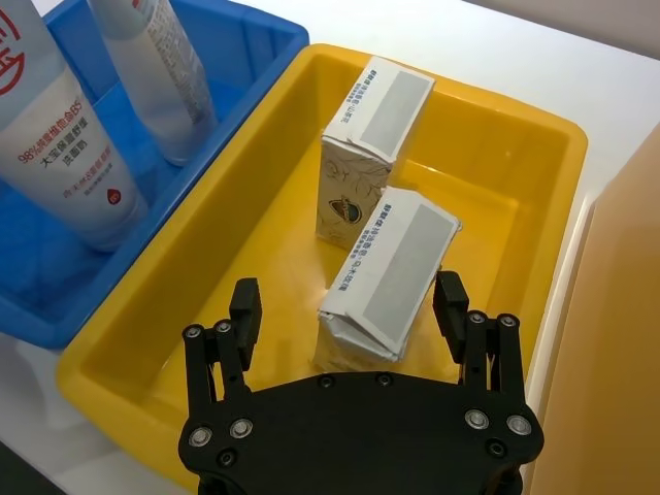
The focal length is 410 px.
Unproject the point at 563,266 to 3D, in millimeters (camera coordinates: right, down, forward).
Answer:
(150, 13, 260)

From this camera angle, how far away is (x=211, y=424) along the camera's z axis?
0.110 meters

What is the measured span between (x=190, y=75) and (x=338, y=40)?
0.181 metres

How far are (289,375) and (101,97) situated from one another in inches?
10.72

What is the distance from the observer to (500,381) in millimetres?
137

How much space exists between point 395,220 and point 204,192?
0.355 ft

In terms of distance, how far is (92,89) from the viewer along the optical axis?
318 millimetres

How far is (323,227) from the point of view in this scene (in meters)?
0.247

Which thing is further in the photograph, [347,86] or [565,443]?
[347,86]

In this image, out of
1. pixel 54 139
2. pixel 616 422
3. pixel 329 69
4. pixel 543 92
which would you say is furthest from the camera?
pixel 543 92

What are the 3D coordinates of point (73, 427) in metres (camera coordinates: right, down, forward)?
(-0.144, 0.101, 0.223)

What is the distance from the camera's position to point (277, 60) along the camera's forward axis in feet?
0.828

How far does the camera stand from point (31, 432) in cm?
22.2

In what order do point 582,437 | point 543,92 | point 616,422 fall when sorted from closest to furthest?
1. point 616,422
2. point 582,437
3. point 543,92

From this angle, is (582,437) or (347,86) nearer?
(582,437)

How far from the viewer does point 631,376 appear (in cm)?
14.2

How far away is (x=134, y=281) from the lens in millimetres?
185

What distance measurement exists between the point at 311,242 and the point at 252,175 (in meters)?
0.058

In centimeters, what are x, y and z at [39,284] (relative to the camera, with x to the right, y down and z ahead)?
(-18.8, 2.4, 25.8)

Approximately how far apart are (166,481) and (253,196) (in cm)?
16.5

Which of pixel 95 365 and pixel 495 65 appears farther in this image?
pixel 495 65

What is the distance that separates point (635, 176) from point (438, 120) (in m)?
0.113

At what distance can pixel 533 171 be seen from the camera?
24.9 cm
